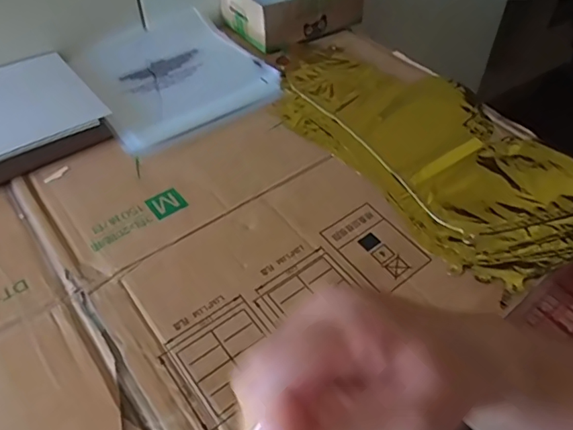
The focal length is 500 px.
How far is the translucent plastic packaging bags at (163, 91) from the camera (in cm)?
66.7
